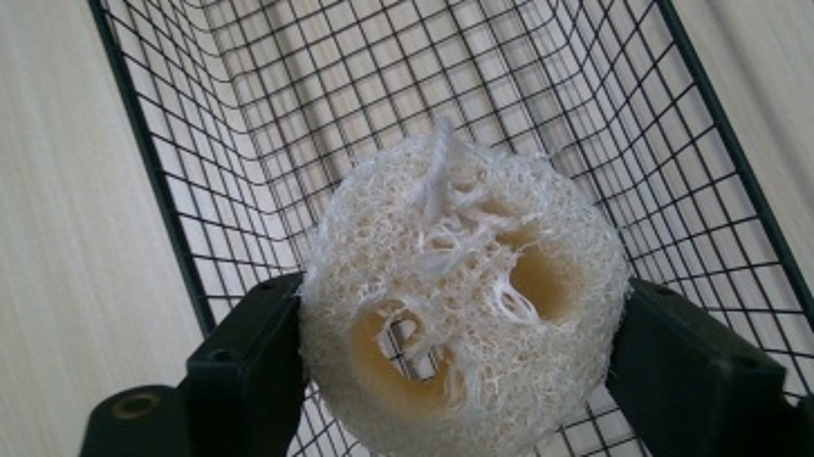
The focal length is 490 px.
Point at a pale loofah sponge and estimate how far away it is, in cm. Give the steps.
Position in the image: (467, 274)
Edges: (313, 253), (607, 358)
Apparent size = sqrt((607 - 313)^2 + (358 - 253)^2) = 312 px
Actual size: about 5.0 cm
Distance = focal length * actual size / apparent size = 490 * 5.0 / 312 = 7.9 cm
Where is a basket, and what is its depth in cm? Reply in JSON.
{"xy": [272, 88], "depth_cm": 22.0}
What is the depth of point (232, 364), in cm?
6.5
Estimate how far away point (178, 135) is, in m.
0.224
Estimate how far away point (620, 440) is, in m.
0.193
